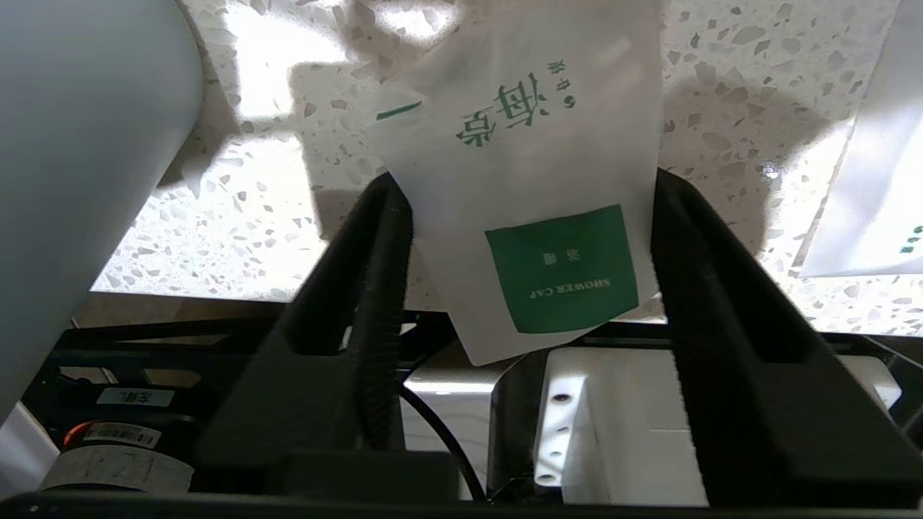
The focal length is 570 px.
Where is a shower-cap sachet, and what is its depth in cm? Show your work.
Location: (536, 190)
Opposite edges: (494, 12), (615, 319)
Size in pixels = √((615 - 494)² + (319 - 12)²) = 330 px
Real size ≈ 7.5 cm
Depth = focal length × real size / size in pixels = 570 × 7.5 / 330 = 13.0 cm
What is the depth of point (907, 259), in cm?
14.1
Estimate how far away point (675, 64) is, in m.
0.118
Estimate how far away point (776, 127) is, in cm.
12.8
